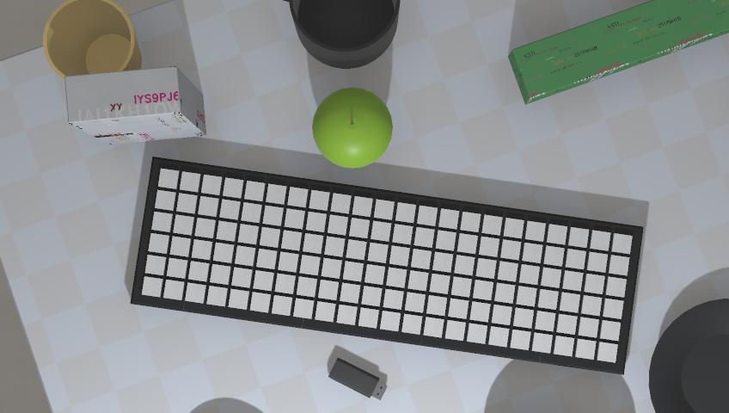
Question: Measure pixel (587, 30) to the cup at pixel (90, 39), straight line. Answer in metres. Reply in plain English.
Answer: About 0.43m apart.

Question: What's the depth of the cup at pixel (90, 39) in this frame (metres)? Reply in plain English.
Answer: Estimated at 1.23m.

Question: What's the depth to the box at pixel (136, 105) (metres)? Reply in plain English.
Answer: I'd estimate 1.06m.

